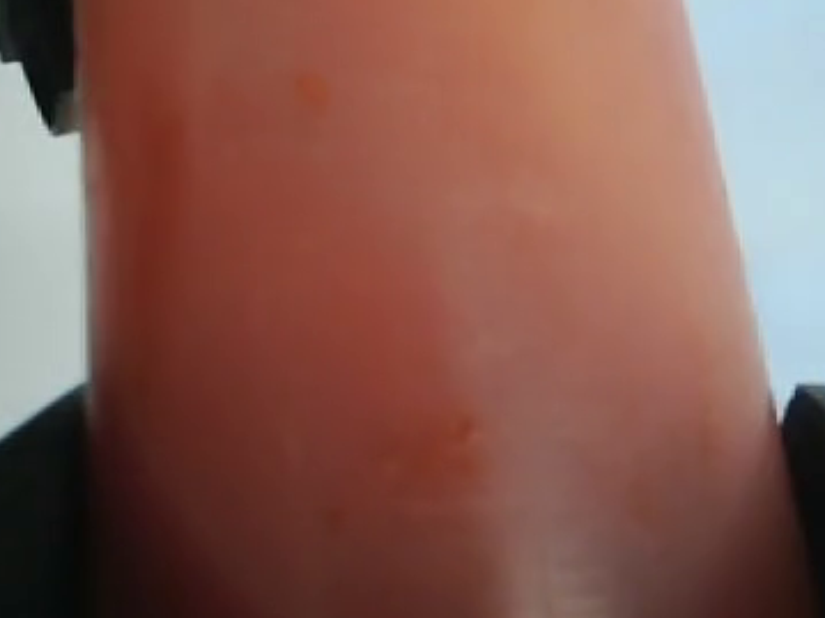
How far are you from the bottle at x=398, y=230? Measure from the fingertips. Use cm. Tell me briefly.
Answer: Estimated at 4.3 cm.
